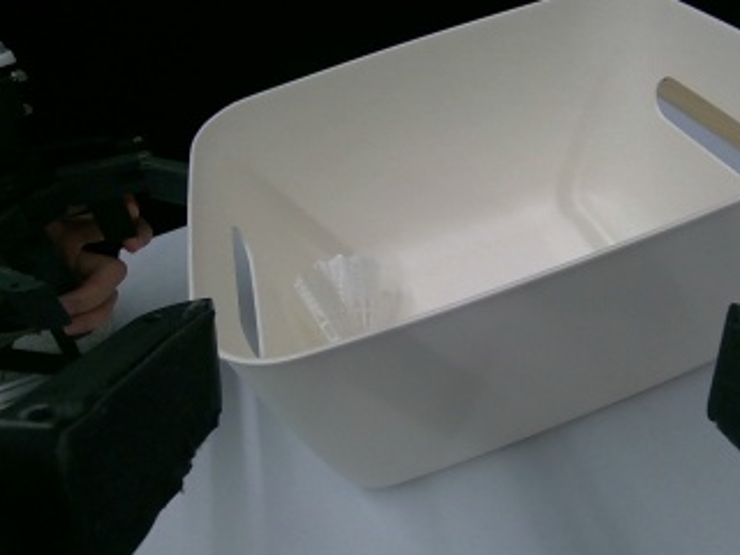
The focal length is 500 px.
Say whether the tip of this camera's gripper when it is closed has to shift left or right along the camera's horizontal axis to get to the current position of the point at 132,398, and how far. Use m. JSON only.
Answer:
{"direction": "left", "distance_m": 0.046}

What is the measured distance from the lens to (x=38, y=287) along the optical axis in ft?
0.681

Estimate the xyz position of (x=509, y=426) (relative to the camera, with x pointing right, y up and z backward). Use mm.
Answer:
(68, -72, -238)

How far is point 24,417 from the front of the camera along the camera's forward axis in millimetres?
52

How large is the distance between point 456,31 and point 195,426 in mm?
275

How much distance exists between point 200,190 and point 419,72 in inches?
5.65

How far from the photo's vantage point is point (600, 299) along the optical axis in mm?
174

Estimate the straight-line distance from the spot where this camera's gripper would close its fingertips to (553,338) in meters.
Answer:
0.093

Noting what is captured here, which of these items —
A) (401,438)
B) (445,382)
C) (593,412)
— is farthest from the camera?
(593,412)

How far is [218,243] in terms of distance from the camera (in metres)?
0.231

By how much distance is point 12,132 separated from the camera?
0.268 meters

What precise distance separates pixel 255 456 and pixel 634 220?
290 millimetres

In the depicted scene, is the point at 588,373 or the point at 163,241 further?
the point at 163,241

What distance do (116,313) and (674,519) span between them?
39.8 cm

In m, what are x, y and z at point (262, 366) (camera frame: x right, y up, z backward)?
(-0.033, -0.027, -0.158)

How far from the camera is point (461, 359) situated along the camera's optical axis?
0.587 ft

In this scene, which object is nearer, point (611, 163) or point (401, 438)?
point (401, 438)

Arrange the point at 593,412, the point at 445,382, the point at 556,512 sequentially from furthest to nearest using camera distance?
the point at 593,412 > the point at 556,512 > the point at 445,382

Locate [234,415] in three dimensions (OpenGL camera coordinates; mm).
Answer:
(-85, -87, -326)

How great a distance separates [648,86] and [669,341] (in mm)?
165

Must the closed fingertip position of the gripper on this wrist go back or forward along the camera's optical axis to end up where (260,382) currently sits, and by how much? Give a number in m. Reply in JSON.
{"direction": "forward", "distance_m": 0.058}

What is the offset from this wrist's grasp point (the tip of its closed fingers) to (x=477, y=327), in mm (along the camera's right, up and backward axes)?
(18, -10, -55)

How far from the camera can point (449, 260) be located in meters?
0.362

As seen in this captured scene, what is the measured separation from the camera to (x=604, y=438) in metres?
0.256

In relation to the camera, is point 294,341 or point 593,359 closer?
point 593,359

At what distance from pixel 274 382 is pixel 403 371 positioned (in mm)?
44

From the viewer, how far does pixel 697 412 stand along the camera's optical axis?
0.251 m
